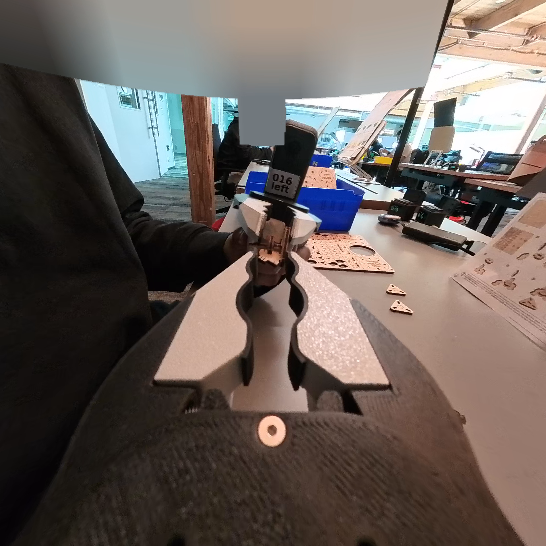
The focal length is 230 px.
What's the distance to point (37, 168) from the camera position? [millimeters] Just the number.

182

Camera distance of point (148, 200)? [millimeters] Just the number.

3246

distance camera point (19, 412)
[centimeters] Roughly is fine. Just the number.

14

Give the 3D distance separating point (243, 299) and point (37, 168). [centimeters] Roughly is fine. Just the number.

22

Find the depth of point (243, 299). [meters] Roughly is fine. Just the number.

0.10

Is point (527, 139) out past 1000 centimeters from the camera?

No.

